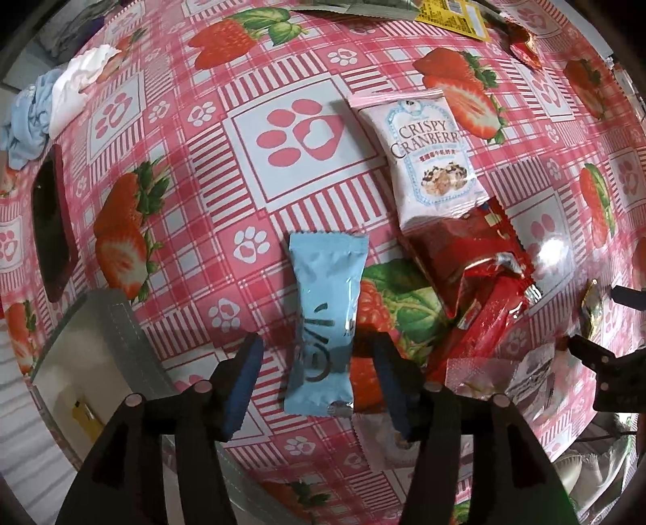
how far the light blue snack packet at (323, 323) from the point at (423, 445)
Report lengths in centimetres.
About 7 centimetres.

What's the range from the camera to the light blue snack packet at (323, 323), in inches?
About 4 inches.

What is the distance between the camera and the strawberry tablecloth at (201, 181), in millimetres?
About 121 millimetres.

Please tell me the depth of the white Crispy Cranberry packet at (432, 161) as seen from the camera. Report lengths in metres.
About 0.10 metres.

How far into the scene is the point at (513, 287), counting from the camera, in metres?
About 0.10 metres.

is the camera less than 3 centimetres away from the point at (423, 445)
No.

